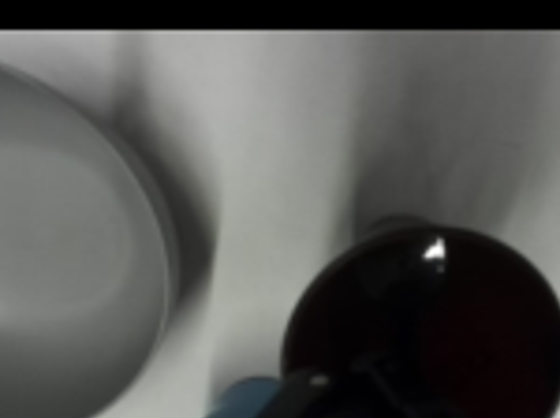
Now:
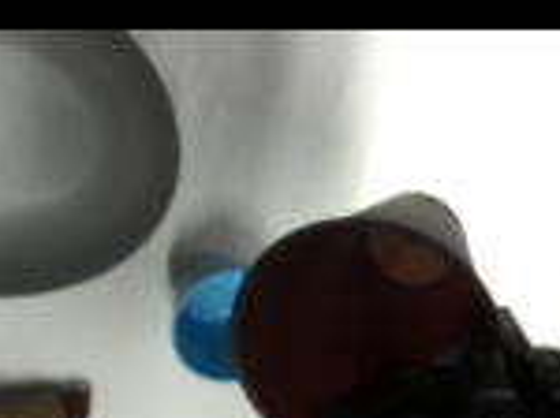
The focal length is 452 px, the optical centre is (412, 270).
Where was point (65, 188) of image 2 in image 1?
[93, 297]
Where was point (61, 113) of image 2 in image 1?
[89, 214]
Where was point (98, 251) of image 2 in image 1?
[90, 391]
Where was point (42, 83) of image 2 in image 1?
[70, 181]
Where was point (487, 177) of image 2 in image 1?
out of view
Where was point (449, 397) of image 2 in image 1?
on the gripper
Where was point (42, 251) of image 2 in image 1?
[51, 376]
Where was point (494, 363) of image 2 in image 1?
on the gripper
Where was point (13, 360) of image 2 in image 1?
out of view
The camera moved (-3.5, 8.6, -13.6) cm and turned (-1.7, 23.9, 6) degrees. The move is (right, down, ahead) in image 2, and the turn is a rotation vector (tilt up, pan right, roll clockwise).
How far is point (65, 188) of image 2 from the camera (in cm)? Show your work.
In image 1: (93, 297)
Lens distortion: small
With the camera's turn undone = (93, 297) rotated by (1.7, -23.9, -6) degrees = (-332, 362)
Parallax in x = -332 − 65 = -397 px
Pixels from centre = -332 − 412 = -744 px
Depth = (focal length × move right − pixels from centre × move ahead) ÷ parallax = (452 × (-3.5) − (-744) × (-13.6)) ÷ (-397) = (-1582 − 10118.4) ÷ (-397) = -11700.4 ÷ (-397) = 29.5 cm
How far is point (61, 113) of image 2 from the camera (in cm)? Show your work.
In image 1: (89, 214)
Lens distortion: small
With the camera's turn undone = (89, 214) rotated by (1.7, -23.9, -6) degrees = (-366, 231)
Parallax in x = -366 − 61 = -427 px
Pixels from centre = -366 − 412 = -778 px
Depth = (focal length × move right − pixels from centre × move ahead) ÷ parallax = (452 × (-3.5) − (-778) × (-13.6)) ÷ (-427) = (-1582 − 10580.8) ÷ (-427) = -12162.8 ÷ (-427) = 28.5 cm
